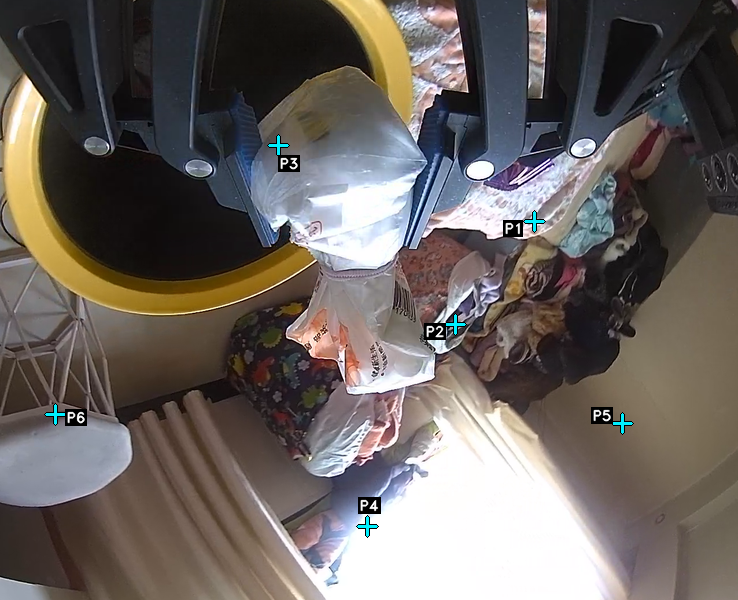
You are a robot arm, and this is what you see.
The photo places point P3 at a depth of 82 millimeters.
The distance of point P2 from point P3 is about 1588 millimeters.
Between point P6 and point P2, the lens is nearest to point P6.
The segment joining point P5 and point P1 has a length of 2349 millimeters.
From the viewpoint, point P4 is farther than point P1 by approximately 496 millimeters.
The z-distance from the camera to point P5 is 2118 millimeters.
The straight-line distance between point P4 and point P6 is 1314 millimeters.
